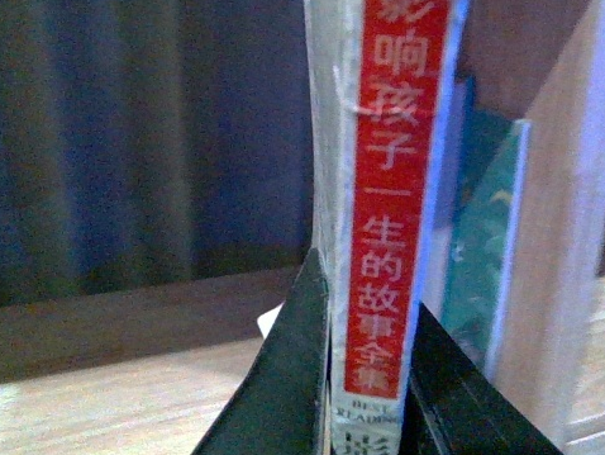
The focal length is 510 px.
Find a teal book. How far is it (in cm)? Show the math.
Position in the image: (495, 150)
Edge pixels: (452, 240), (514, 248)
Size in pixels = sqrt((514 - 452)^2 + (248 - 240)^2) = 63 px
Actual size: about 4.2 cm
Depth = focal length * actual size / size in pixels = 510 * 4.2 / 63 = 34.0 cm
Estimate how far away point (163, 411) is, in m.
0.38
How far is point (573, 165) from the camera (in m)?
0.30
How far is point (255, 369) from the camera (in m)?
0.07
